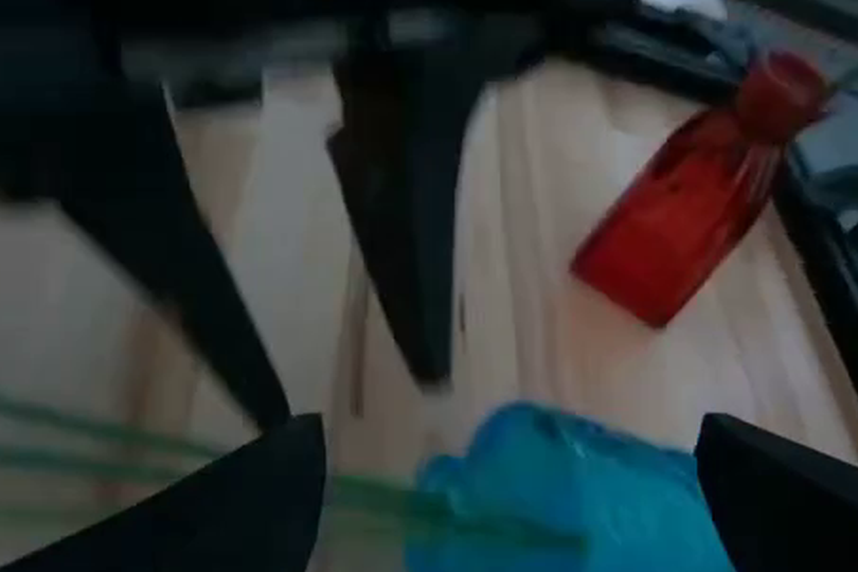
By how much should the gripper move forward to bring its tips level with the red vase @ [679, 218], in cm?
14.5
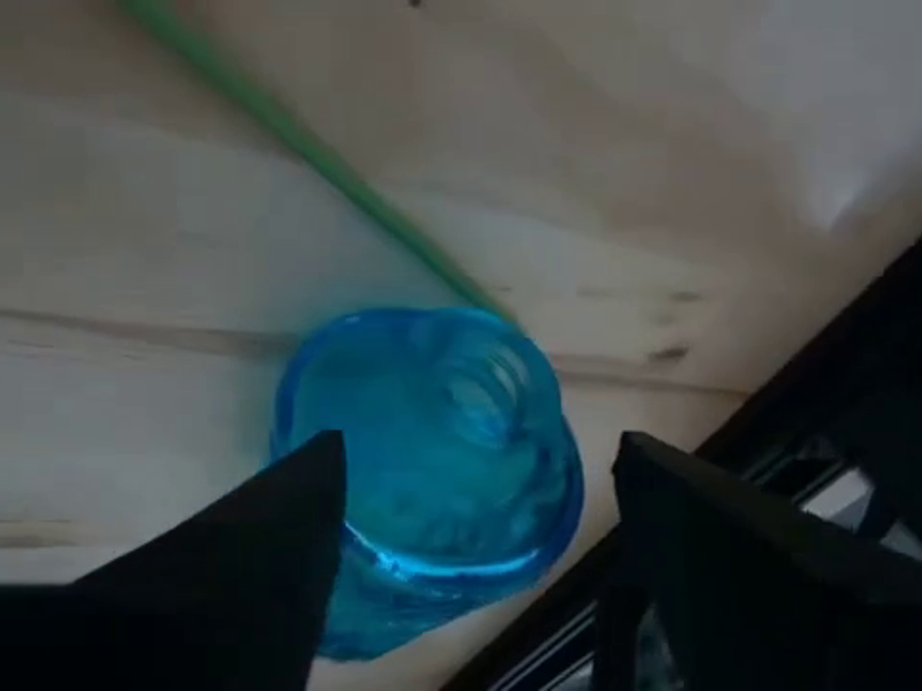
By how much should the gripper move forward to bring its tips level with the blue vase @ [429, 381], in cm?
2.8
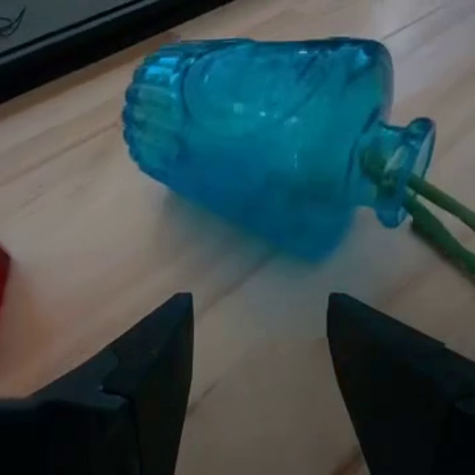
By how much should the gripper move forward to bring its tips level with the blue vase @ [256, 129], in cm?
2.6
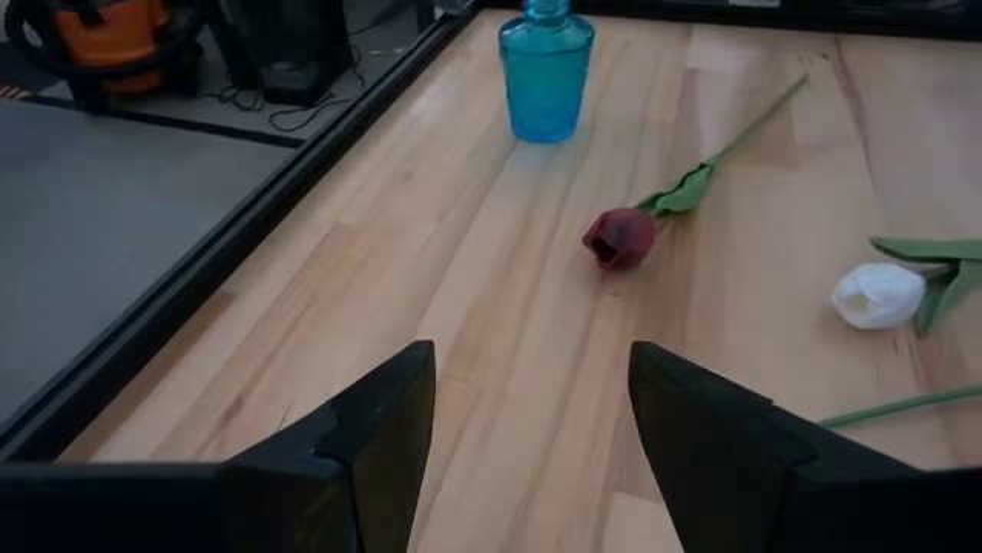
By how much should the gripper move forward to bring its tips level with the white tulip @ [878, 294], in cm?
12.7
